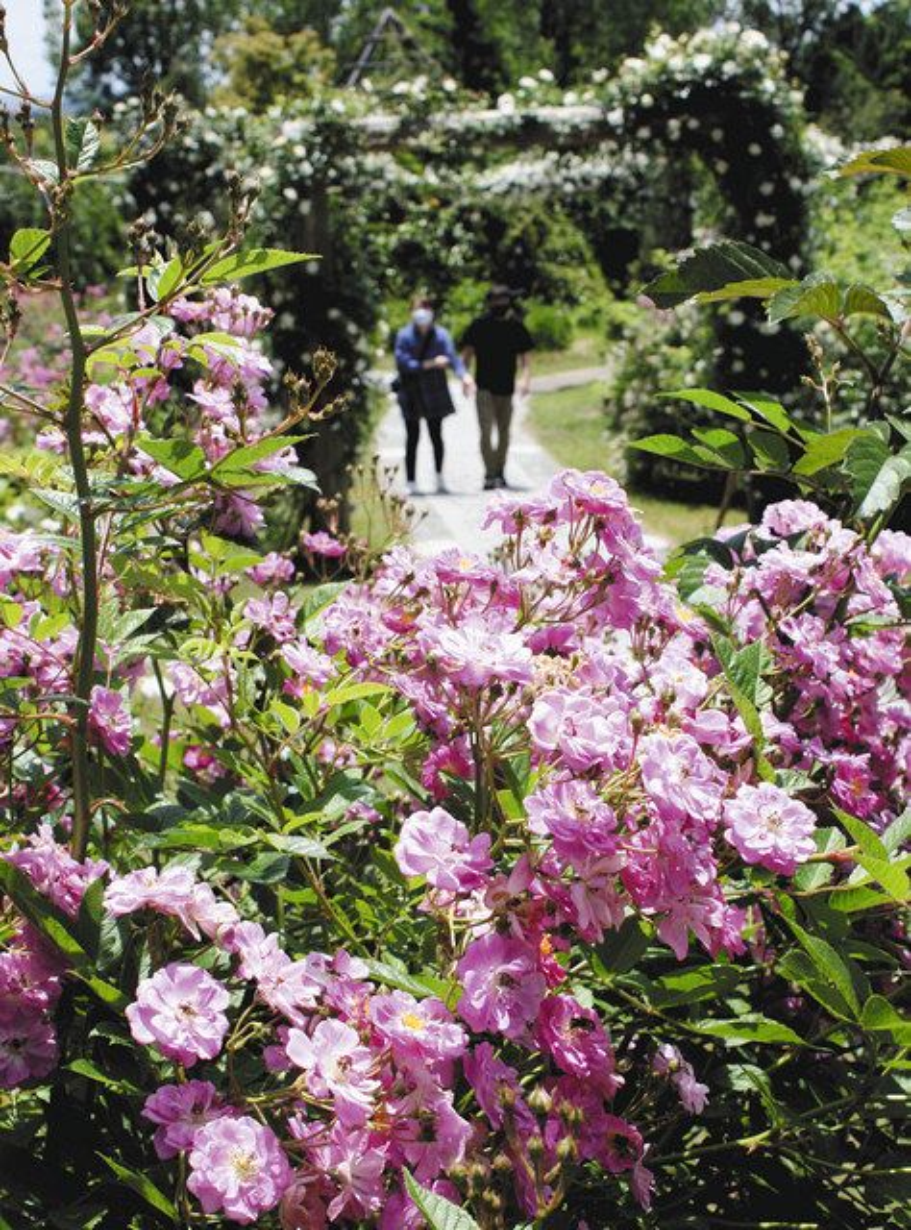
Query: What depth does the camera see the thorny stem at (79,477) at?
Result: ~91 centimeters
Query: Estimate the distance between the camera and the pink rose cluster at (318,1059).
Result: ~89 centimeters
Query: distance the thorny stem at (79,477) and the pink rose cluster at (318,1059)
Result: ~27 centimeters
